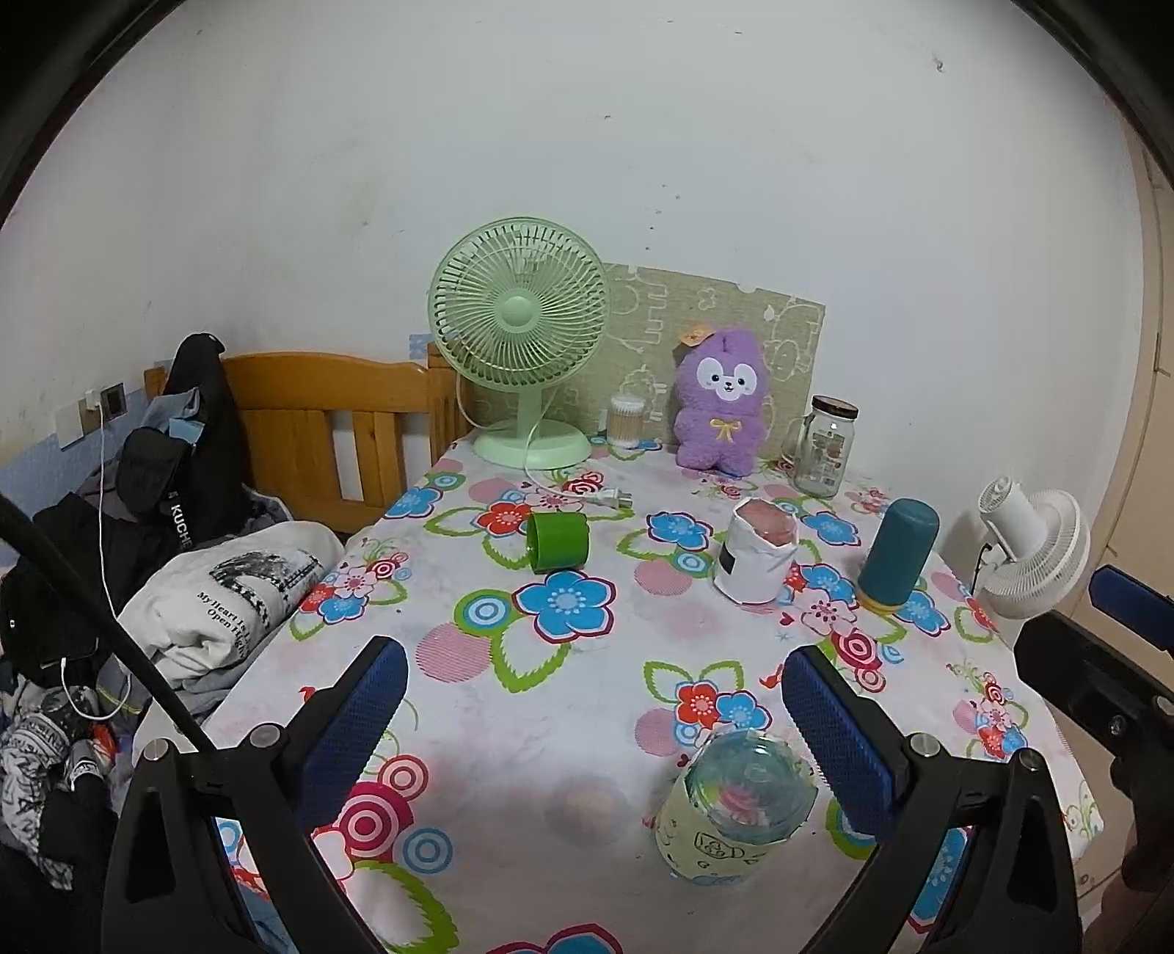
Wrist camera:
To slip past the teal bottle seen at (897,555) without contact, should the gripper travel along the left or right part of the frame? left
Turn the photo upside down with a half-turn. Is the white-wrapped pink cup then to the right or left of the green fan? left
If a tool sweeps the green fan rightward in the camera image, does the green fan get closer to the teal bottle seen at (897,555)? yes
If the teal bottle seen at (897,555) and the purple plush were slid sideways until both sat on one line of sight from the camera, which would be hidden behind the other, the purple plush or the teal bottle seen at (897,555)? the purple plush
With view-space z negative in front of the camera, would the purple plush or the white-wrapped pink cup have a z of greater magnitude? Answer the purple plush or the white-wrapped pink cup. the purple plush
